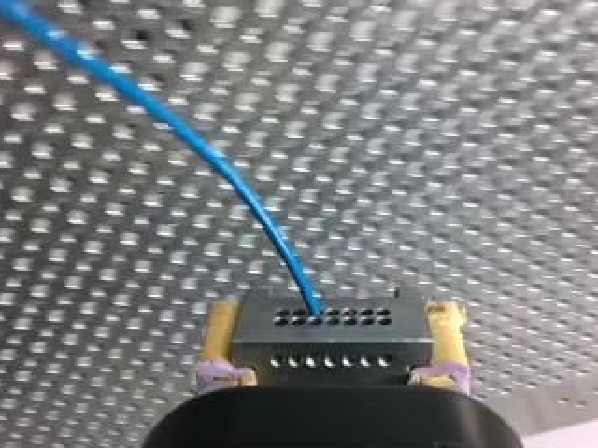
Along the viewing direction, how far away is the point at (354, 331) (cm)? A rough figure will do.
11
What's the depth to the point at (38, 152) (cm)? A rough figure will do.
28
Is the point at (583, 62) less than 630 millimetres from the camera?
yes
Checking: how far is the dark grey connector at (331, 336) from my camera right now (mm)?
111
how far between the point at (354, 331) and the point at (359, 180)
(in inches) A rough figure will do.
8
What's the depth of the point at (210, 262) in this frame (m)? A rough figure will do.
0.33
